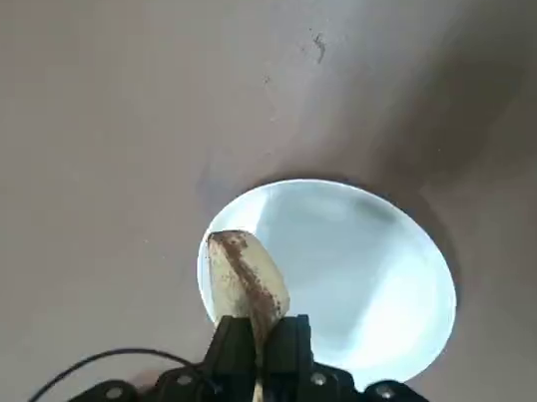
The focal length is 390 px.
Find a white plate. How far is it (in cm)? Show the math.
Position in the image: (369, 277)
Endpoints: (213, 219), (450, 331)
Size in the image = sqrt((450 - 213)**2 + (331 - 219)**2) = 262 px
Physical size ~ 18.1 cm
Depth = focal length * physical size / size in the image = 390 * 18.1 / 262 = 26.9 cm
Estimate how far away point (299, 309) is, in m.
0.301
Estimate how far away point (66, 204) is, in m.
0.329
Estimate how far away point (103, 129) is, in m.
0.284
